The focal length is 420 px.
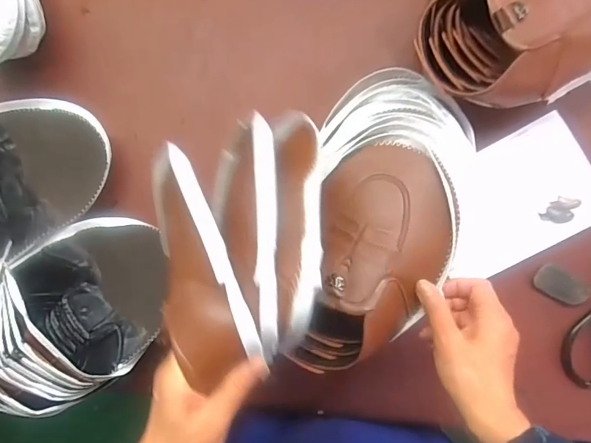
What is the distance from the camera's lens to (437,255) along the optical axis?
1.422ft

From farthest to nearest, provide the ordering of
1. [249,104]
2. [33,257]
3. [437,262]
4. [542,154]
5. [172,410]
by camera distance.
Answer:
1. [249,104]
2. [542,154]
3. [33,257]
4. [437,262]
5. [172,410]

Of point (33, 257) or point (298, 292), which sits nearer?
point (298, 292)

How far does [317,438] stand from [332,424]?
6.9 centimetres

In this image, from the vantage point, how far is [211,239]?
1.058ft

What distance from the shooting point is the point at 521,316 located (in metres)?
0.613

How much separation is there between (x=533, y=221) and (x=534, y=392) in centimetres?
23.0

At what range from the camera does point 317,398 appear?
57.5 cm

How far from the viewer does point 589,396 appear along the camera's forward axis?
1.901 ft

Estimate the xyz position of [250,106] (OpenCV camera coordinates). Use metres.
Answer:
(-0.070, -0.170, 0.645)

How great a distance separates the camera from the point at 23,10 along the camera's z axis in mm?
543

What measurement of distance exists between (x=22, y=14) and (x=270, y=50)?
1.100 ft

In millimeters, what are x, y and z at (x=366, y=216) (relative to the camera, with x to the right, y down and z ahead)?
(71, -3, 448)

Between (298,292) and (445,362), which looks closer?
(298,292)

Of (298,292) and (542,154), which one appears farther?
(542,154)

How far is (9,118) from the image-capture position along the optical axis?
55.1 cm

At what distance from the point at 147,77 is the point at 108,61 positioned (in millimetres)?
65

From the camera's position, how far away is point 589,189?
1.898 feet

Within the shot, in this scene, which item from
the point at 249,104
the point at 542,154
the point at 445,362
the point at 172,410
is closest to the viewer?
the point at 172,410

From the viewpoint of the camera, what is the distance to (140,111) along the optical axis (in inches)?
24.75

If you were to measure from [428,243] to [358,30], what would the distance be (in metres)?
0.353

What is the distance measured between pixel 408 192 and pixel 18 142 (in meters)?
0.520

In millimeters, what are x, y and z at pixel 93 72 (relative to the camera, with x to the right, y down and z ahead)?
(-305, -223, 627)
